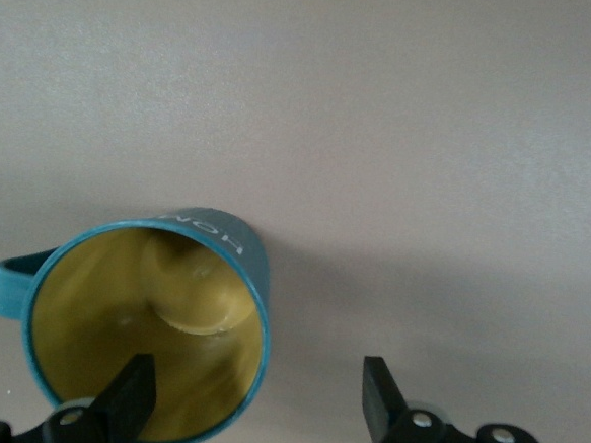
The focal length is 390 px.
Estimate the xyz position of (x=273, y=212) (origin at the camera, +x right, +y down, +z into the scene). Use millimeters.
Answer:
(-13, -5, 224)

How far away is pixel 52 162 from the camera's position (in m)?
0.216

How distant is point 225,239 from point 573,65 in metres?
0.216

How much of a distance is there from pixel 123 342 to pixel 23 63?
16.0 centimetres

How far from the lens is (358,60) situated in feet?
0.709

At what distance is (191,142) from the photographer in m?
0.218

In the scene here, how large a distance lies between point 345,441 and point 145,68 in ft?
0.818

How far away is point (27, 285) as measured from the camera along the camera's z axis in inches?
5.55

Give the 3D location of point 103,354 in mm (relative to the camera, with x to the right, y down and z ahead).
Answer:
(-83, 57, 166)

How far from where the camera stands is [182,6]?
0.209 m

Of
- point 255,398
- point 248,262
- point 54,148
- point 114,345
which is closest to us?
point 248,262

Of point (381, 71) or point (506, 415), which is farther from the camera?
point (506, 415)

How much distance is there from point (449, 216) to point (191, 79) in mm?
165

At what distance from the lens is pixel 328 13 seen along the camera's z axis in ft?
0.698

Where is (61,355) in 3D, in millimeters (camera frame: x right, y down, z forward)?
(-86, 49, 141)

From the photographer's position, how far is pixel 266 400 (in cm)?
23.7

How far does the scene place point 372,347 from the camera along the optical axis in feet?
0.772

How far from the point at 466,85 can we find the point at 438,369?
16.7 cm

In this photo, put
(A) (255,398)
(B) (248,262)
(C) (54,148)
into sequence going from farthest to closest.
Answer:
(A) (255,398) > (C) (54,148) > (B) (248,262)

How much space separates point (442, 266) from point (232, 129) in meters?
0.144

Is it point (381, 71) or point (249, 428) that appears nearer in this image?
point (381, 71)

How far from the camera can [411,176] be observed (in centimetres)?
22.4

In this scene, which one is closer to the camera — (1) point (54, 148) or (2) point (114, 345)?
(2) point (114, 345)
